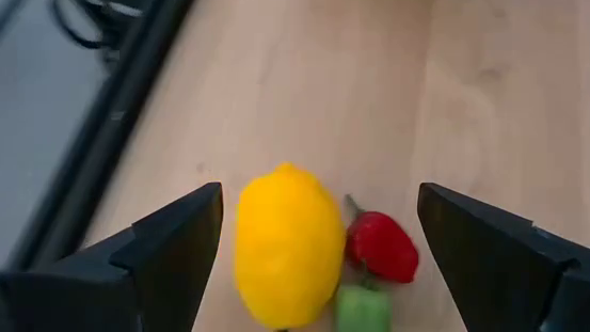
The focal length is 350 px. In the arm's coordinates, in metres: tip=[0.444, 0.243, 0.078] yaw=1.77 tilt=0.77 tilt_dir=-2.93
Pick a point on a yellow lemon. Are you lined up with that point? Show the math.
Yellow lemon: at (288, 225)
Going straight down, the gripper lands at: (321, 220)
Error right in the picture ≈ -0.013 m
Error up in the picture ≈ -0.003 m
Picture right, in the arm's axes = (cos(yaw), sin(yaw)) = (cos(1.77), sin(1.77)) = (-0.198, 0.980)
Picture up, in the arm's axes = (-sin(yaw), cos(yaw)) = (-0.980, -0.198)
Move = error right × picture right + error up × picture up = -0.013 × (-0.198, 0.980) + (-0.003) × (-0.980, -0.198) = (0.006, -0.012) m
Goal = tip + move = (0.444, 0.243) + (0.006, -0.012) = (0.450, 0.231) m
Length of the move = √(0.006² + (-0.012)²) = 0.013 m
Lined up (within 0.02 m)? 0.013 < 0.02, so yes
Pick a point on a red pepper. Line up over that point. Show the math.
Red pepper: at (381, 251)
Going straight down, the gripper lands at: (321, 220)
Error right in the picture ≈ 0.028 m
Error up in the picture ≈ -0.008 m
Picture right, in the arm's axes = (cos(yaw), sin(yaw)) = (cos(1.77), sin(1.77)) = (-0.198, 0.980)
Picture up, in the arm's axes = (-sin(yaw), cos(yaw)) = (-0.980, -0.198)
Move = error right × picture right + error up × picture up = 0.028 × (-0.198, 0.980) + (-0.008) × (-0.980, -0.198) = (0.002, 0.029) m
Goal = tip + move = (0.444, 0.243) + (0.002, 0.029) = (0.446, 0.272) m
Length of the move = √(0.002² + 0.029²) = 0.029 m
Lined up already (within 0.02 m)? 0.029 ≥ 0.02, so no
